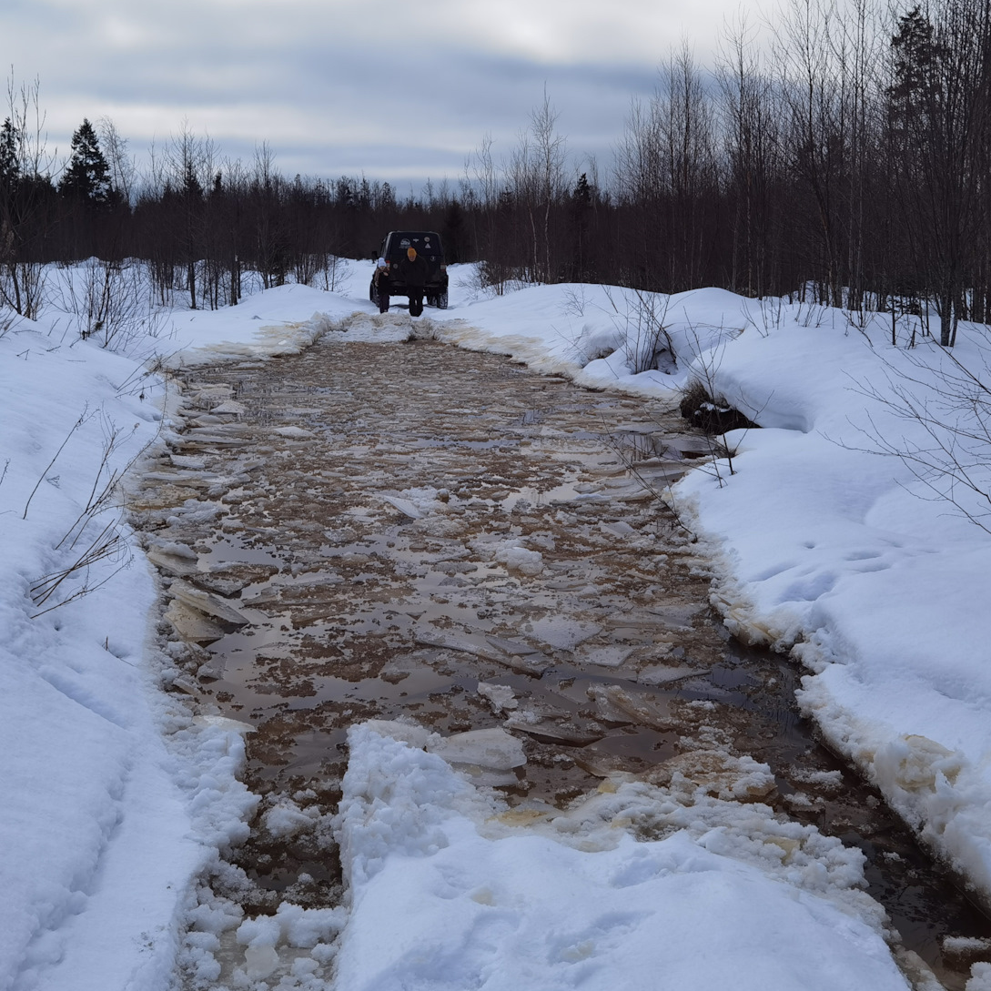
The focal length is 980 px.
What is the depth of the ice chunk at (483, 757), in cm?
402.7
